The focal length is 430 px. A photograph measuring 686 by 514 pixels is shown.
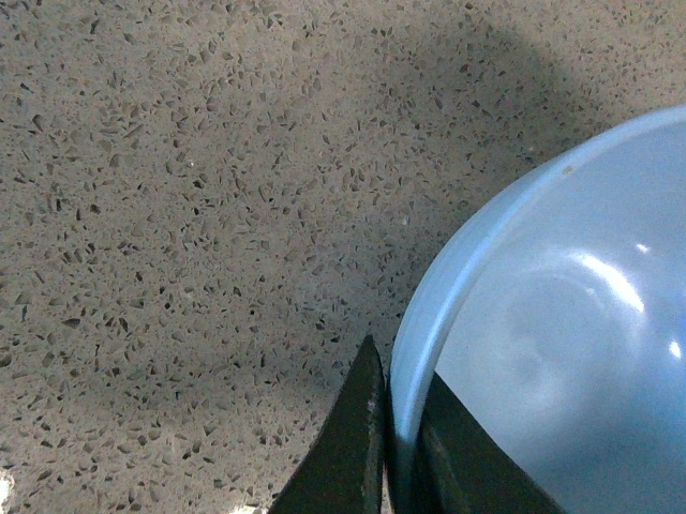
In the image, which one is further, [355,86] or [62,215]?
[355,86]

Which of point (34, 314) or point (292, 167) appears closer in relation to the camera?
point (34, 314)

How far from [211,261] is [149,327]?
2.3 cm

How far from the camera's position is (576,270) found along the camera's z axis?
129 millimetres

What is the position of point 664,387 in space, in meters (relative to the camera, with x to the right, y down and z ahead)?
(0.101, 0.039, 0.133)

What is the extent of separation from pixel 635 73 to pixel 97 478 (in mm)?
232

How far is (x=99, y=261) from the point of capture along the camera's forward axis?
0.11m

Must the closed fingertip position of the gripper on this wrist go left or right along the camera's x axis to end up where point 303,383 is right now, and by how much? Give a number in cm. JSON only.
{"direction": "left", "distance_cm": 2.0}

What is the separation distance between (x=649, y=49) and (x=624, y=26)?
0.60 inches

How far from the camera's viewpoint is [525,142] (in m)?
0.15

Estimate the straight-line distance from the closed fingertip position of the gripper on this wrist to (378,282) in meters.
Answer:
0.03

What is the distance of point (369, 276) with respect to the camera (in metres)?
0.13

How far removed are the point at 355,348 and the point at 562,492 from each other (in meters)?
0.08

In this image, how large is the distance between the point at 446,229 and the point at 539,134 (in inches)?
2.11

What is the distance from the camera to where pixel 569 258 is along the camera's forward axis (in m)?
0.13

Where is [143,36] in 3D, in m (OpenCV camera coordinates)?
(-0.054, -0.061, 0.115)

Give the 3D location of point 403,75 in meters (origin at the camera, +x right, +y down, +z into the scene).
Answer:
(0.020, -0.061, 0.138)

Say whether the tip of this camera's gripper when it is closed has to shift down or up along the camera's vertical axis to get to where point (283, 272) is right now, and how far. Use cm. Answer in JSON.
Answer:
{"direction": "up", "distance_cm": 1.9}

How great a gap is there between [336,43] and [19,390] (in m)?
0.13

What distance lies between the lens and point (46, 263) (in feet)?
0.35

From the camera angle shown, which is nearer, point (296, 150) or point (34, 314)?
point (34, 314)

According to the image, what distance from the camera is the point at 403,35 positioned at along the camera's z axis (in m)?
0.14

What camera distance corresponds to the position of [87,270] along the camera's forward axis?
10.8cm

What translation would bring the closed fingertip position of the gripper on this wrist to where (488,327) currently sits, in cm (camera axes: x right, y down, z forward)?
(3.4, -0.3, 2.4)

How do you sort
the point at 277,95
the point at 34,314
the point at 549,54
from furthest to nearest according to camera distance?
the point at 549,54, the point at 277,95, the point at 34,314

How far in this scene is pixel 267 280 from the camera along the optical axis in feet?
0.40

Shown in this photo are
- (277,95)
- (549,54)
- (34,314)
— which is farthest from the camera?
(549,54)
